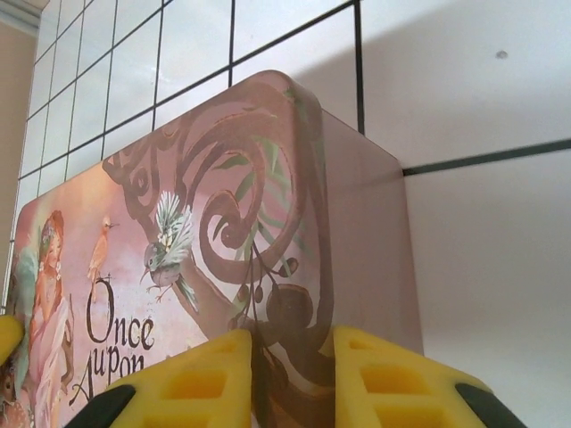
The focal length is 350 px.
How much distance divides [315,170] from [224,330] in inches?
2.01

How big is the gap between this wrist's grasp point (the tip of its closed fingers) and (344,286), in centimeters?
2.2

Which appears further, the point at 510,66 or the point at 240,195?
the point at 510,66

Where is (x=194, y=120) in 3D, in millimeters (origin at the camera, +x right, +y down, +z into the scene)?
(-31, -33, 121)

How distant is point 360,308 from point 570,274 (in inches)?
2.97

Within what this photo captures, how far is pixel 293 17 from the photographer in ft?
0.711

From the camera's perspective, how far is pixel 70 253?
17.2cm

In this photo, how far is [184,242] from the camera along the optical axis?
11.6cm

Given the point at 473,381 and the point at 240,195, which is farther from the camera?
the point at 240,195

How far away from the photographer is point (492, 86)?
0.461 ft

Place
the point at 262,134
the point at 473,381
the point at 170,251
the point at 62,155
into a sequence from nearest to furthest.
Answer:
the point at 473,381, the point at 262,134, the point at 170,251, the point at 62,155

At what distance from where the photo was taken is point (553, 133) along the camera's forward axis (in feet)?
0.412

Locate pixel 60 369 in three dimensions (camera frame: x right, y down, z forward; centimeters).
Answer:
(-10.0, 6.8, 15.5)

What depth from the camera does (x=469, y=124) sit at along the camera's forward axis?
144 millimetres

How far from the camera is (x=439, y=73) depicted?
155 millimetres

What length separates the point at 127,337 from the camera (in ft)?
0.424

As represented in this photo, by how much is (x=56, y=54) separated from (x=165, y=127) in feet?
1.748

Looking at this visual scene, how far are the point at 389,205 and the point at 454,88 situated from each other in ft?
0.200

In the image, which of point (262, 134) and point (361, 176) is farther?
point (361, 176)

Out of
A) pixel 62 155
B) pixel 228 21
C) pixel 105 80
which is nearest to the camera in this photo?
pixel 228 21

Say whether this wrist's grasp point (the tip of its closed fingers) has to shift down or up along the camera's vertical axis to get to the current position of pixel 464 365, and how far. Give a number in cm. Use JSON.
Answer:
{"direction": "down", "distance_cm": 2.2}

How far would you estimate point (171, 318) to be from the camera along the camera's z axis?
0.376 ft

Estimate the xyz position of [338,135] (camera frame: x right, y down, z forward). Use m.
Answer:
(0.017, -0.026, 0.111)

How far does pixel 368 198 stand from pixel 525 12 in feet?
0.326

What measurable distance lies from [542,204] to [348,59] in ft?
0.383

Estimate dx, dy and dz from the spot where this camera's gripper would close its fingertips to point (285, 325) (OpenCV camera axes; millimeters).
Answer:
(-2, -8, -7)

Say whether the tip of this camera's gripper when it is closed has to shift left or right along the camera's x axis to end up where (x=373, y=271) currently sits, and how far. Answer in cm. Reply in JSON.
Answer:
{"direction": "right", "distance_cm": 2.7}
